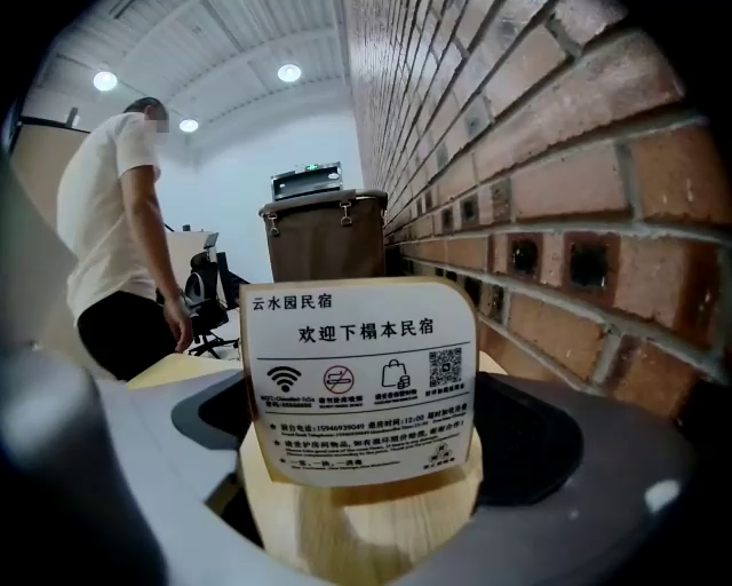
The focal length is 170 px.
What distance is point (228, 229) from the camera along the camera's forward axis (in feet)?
11.85

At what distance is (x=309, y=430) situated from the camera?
0.07 metres

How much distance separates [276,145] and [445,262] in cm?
497.0

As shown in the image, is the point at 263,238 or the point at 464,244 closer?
the point at 464,244

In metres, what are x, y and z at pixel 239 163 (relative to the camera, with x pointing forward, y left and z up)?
(3.184, 3.139, 3.203)

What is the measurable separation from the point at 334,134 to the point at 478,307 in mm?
4715

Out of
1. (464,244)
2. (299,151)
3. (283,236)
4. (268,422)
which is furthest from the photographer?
(299,151)

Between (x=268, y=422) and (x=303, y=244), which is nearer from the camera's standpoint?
(x=268, y=422)

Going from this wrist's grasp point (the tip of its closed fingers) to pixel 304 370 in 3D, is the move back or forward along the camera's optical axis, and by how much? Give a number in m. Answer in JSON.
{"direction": "back", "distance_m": 0.032}

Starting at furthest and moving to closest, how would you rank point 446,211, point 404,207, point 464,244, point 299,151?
point 299,151 > point 404,207 > point 446,211 > point 464,244

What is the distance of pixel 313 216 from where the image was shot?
0.46m

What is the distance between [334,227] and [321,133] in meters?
4.45

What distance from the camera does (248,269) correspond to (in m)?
3.92

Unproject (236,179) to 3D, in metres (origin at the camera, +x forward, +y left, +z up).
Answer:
(3.296, 3.221, 2.795)

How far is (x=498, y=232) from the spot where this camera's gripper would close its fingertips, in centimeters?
21.7

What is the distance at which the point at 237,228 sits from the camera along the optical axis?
3.63 meters

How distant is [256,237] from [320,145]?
264.6 centimetres

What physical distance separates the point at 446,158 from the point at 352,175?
3.99 metres

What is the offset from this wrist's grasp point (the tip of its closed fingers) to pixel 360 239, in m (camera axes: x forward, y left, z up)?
(0.375, 0.004, 0.198)

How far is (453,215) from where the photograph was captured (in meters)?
0.27

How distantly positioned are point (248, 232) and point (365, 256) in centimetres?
448.1

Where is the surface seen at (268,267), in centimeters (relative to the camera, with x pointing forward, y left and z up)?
(394.0, 238.5, 57.3)

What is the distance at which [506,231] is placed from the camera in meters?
0.16

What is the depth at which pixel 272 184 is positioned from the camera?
3451 mm

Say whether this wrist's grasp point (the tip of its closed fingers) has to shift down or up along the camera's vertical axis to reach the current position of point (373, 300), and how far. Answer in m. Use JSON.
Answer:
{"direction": "up", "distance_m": 0.048}

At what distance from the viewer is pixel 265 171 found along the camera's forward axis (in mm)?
3318
